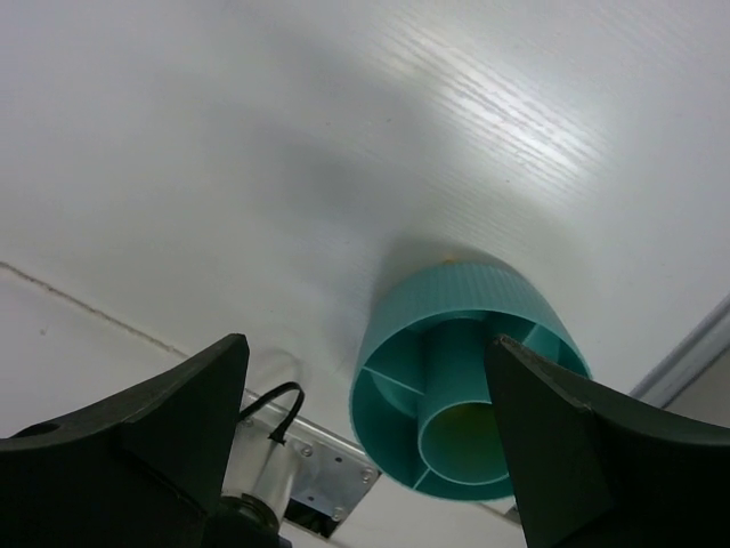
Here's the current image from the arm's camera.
What depth would a depth sensor at the camera report for the spot at [403, 449]? Reply in plain English. -> The spot at [403, 449] appears at a camera distance of 32.4 cm.
Does the spot at [549, 211] lie beyond 60 cm of the camera? -> no
Depth to the spot at [293, 93], please. Reply in plain English. -> The spot at [293, 93] lies at roughly 29.9 cm from the camera.
